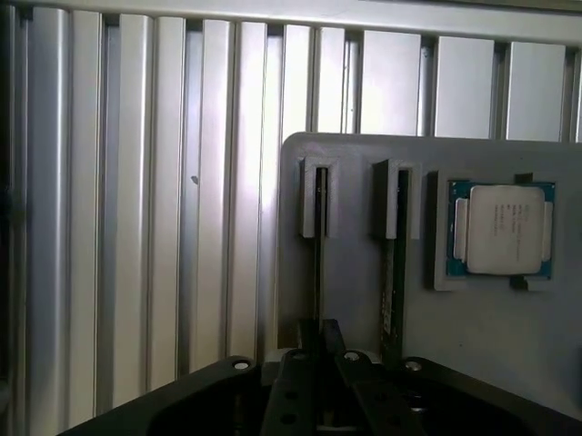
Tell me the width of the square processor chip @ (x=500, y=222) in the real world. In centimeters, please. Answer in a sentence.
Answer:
Side to side, the width of the square processor chip @ (x=500, y=222) is about 5.2 cm.
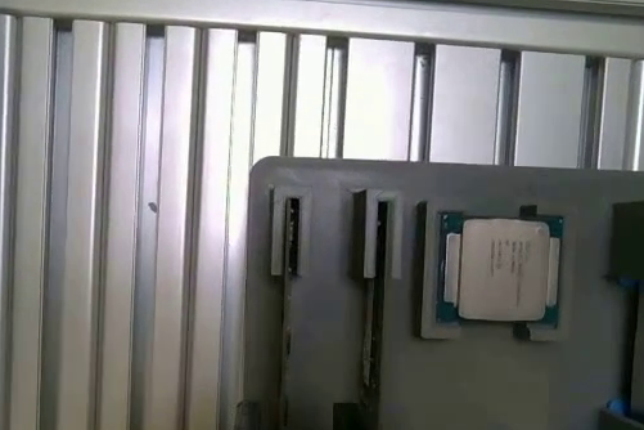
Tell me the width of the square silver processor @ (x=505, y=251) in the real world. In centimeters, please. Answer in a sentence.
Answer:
Side to side, the width of the square silver processor @ (x=505, y=251) is about 4.0 cm.
